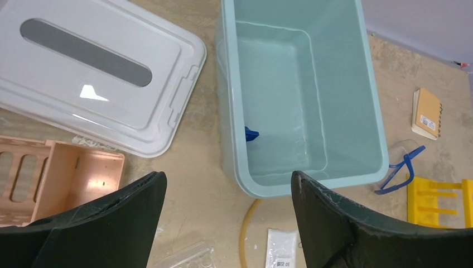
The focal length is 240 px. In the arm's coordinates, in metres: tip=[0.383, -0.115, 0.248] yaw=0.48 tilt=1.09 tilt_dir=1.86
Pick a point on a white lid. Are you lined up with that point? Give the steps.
White lid: pixel (115, 100)
Where the gripper would land, going straight down: (181, 185)
Offset right in the image ≈ -0.100 m
Offset up in the image ≈ 0.114 m
Image right, in the arm's axes = (cos(yaw), sin(yaw)) = (cos(0.48), sin(0.48)) = (0.887, 0.462)
Image up, in the arm's axes = (-sin(yaw), cos(yaw)) = (-0.462, 0.887)
Move = offset right * image right + offset up * image up = -0.100 * (0.887, 0.462) + 0.114 * (-0.462, 0.887) = (-0.141, 0.055) m
Target = tip + move = (0.383, -0.115) + (-0.141, 0.055) = (0.242, -0.060) m
Length of the move = sqrt((-0.141)^2 + 0.055^2) = 0.151 m
Lined up (within 0.02 m)? 0.151 >= 0.02, so no
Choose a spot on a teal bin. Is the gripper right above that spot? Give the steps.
Teal bin: pixel (298, 92)
Where the gripper would land, going straight down: (181, 185)
Offset right in the image ≈ 0.206 m
Offset up in the image ≈ 0.175 m
Image right, in the arm's axes = (cos(yaw), sin(yaw)) = (cos(0.48), sin(0.48)) = (0.887, 0.462)
Image up, in the arm's axes = (-sin(yaw), cos(yaw)) = (-0.462, 0.887)
Move = offset right * image right + offset up * image up = 0.206 * (0.887, 0.462) + 0.175 * (-0.462, 0.887) = (0.102, 0.250) m
Target = tip + move = (0.383, -0.115) + (0.102, 0.250) = (0.485, 0.135) m
Length of the move = sqrt(0.102^2 + 0.250^2) = 0.270 m
Lined up (within 0.02 m)? 0.270 >= 0.02, so no
